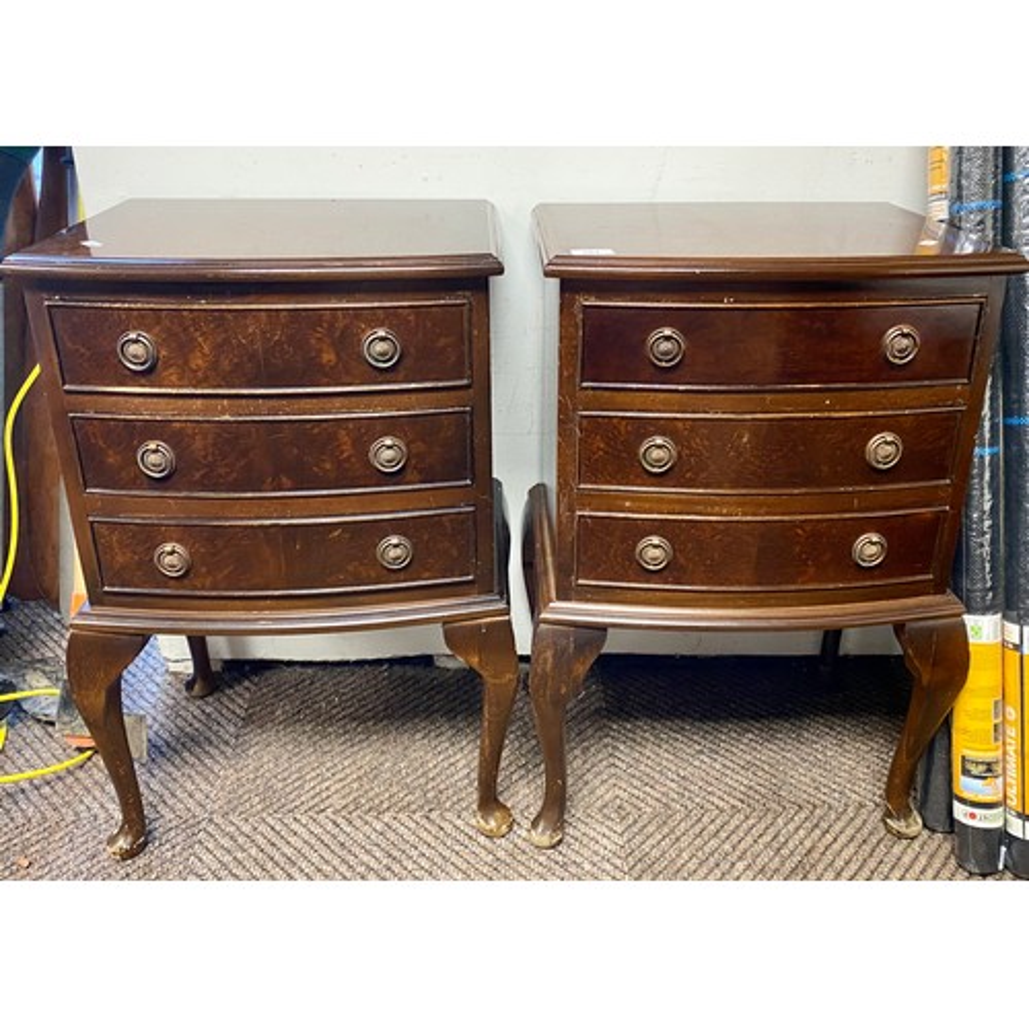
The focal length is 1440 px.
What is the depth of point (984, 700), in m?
1.510
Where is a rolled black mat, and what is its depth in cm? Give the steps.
Position in the image: (986, 468)
Opposite edges: (980, 147), (980, 869)
Span in pixels = 869 - 147 = 722 px
True span ≈ 74.2 cm
Depth = focal length × true span / span in pixels = 1440 × 74.2 / 722 = 148.0 cm
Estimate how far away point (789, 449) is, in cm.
135.0
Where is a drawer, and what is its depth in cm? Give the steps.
Position in the image: (262, 346)
Opposite edges: (60, 346), (468, 346)
Span in pixels = 468 - 60 = 408 px
True span ≈ 37.7 cm
Depth = focal length × true span / span in pixels = 1440 × 37.7 / 408 = 133.1 cm
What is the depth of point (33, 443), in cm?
187.6
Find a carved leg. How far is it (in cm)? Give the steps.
Position in the image: (110, 723)
Opposite edges: (93, 632), (132, 855)
Span in pixels = √((132 - 93)² + (855 - 632)²) = 226 px
True span ≈ 23.1 cm
Depth = focal length × true span / span in pixels = 1440 × 23.1 / 226 = 147.2 cm
